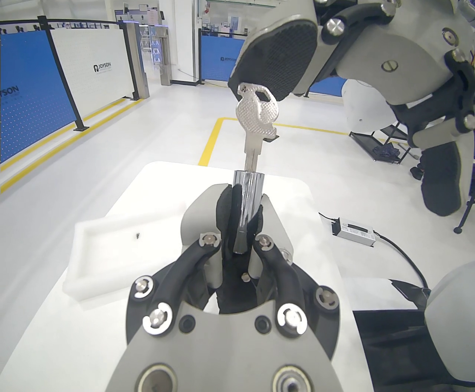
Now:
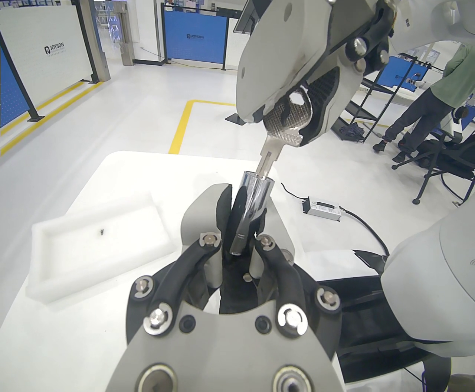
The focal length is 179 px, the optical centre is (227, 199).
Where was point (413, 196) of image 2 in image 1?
[454, 224]
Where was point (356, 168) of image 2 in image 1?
[392, 191]
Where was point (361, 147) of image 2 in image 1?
[396, 169]
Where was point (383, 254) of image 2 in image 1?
[422, 286]
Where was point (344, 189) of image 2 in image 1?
[378, 212]
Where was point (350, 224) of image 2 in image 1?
[386, 251]
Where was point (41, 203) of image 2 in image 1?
[78, 205]
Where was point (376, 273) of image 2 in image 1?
[415, 307]
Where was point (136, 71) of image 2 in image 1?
[172, 91]
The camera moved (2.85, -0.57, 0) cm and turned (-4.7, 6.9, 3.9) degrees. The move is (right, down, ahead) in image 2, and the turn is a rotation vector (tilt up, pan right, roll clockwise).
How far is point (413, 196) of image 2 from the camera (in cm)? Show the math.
In image 1: (454, 224)
Lens distortion: too large to triangulate
Depth ≈ 170.8 cm
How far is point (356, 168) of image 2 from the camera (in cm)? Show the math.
In image 1: (392, 191)
Lens distortion: too large to triangulate
Depth ≈ 194.2 cm
